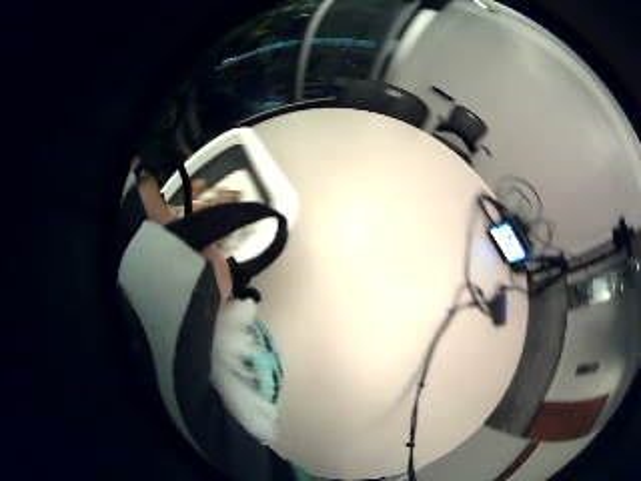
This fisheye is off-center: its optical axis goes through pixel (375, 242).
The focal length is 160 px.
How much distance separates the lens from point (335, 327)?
220mm

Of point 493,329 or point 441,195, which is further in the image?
point 441,195

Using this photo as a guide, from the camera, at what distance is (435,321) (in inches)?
10.34

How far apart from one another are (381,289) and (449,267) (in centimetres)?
15.3

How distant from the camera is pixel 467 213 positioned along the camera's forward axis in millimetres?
385

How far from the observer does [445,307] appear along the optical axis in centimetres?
27.7

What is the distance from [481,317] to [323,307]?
322 mm

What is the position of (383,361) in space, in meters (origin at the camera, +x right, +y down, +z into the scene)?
(0.012, 0.191, 0.217)

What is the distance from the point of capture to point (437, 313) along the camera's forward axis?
270 mm

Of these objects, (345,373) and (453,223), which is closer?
(345,373)

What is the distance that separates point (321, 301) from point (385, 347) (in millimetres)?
126

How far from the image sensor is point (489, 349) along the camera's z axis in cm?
25.6

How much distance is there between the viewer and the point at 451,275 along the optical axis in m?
0.31

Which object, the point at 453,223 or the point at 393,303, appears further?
the point at 453,223

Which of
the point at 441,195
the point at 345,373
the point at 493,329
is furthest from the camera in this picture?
the point at 441,195

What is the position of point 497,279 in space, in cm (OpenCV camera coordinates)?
(30.9, 9.4, 33.4)

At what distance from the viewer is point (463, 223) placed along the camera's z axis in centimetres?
36.7

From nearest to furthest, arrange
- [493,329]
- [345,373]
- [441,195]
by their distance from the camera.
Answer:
[345,373] → [493,329] → [441,195]

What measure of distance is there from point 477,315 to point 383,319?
0.700ft

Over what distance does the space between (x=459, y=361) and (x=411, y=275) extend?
0.21 m

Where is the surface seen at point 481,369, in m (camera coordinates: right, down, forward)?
(0.232, 0.278, 0.234)

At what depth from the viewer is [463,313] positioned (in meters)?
0.28

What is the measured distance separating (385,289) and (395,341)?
90 mm
